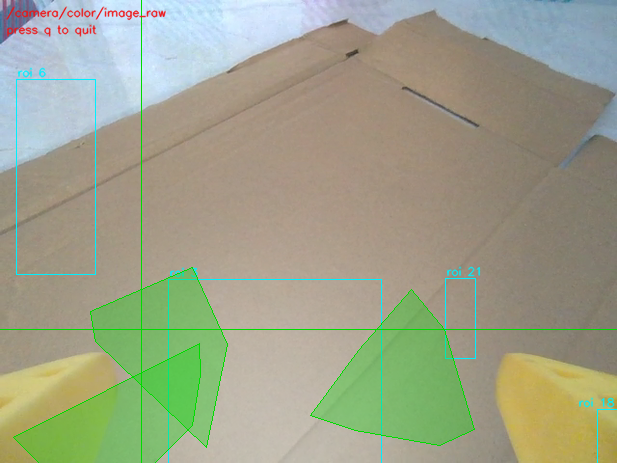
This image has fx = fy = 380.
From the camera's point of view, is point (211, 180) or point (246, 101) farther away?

Point (246, 101) is the farther one.

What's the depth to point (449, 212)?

About 195 millimetres.

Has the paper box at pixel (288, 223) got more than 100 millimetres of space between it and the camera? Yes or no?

Yes

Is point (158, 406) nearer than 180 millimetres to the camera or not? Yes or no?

Yes

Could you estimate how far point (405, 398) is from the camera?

Roughly 139 millimetres.

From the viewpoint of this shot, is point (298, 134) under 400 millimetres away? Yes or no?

Yes

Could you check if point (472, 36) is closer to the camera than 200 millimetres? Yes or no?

No

